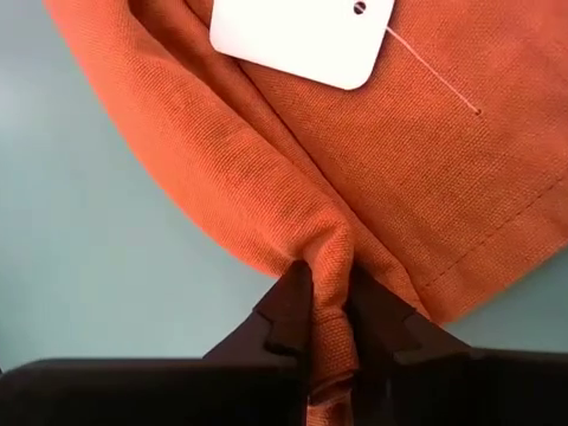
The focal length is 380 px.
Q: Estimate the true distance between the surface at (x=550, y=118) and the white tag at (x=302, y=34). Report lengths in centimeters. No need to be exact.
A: I get 8 cm.
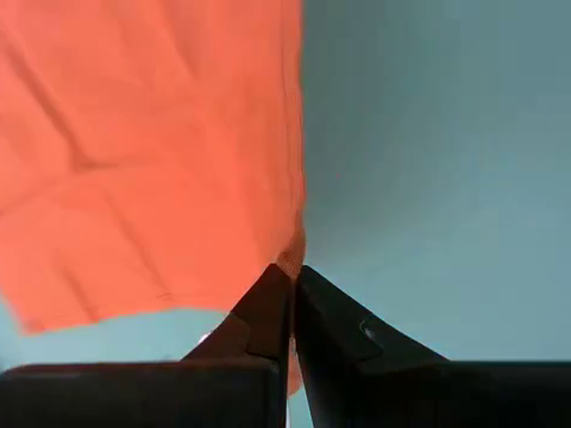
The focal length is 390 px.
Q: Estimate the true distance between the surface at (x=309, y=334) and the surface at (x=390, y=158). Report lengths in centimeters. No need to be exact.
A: I get 13 cm.
